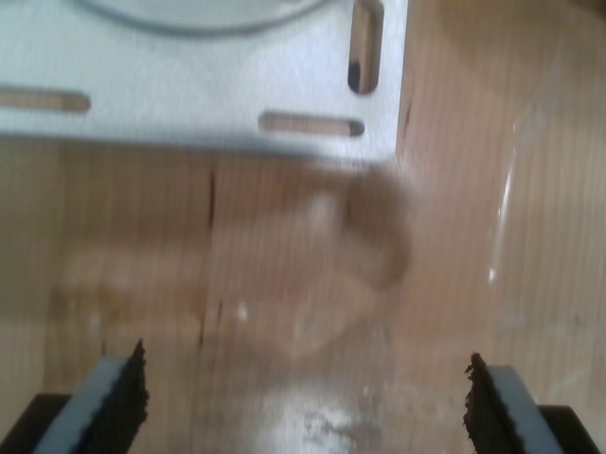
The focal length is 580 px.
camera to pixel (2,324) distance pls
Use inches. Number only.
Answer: 6.3
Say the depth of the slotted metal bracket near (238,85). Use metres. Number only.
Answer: 0.163
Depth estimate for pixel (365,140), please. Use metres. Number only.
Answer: 0.172
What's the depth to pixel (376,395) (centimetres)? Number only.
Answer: 18.4
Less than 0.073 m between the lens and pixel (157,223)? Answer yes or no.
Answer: no
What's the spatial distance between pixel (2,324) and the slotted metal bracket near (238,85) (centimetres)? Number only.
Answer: 9.3
